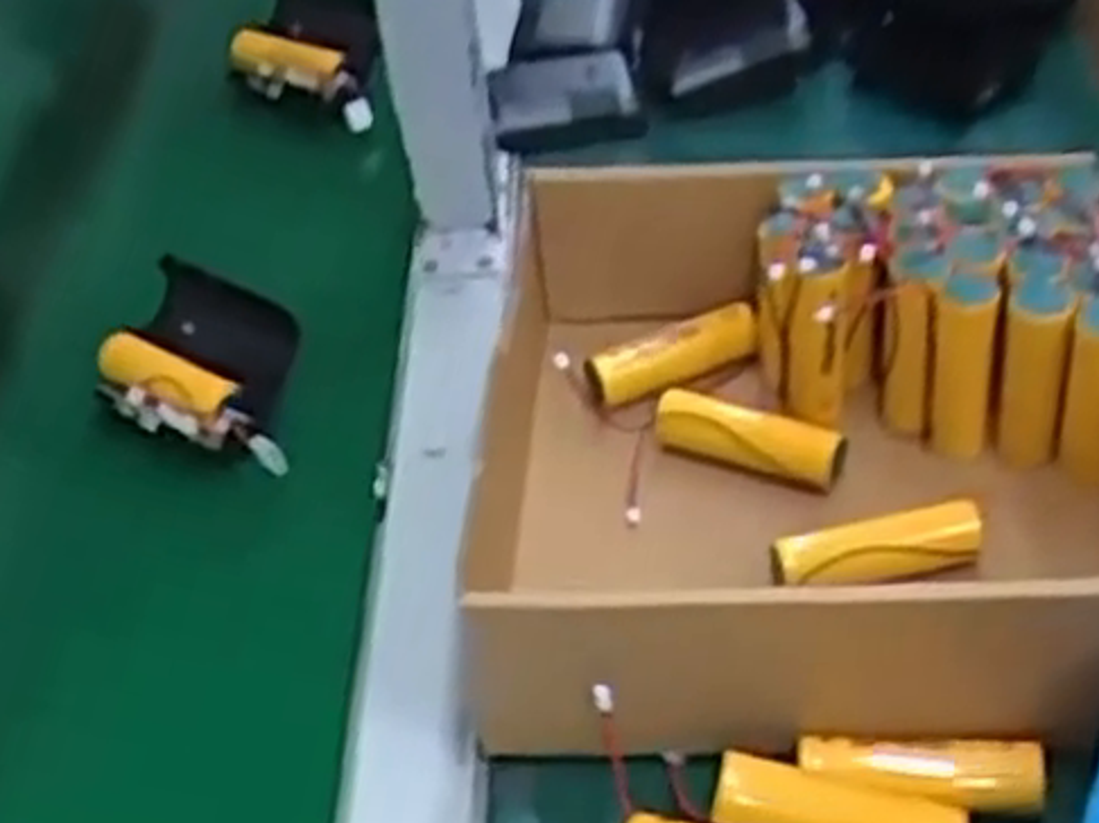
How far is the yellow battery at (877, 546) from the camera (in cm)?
54.6
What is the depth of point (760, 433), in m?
0.59
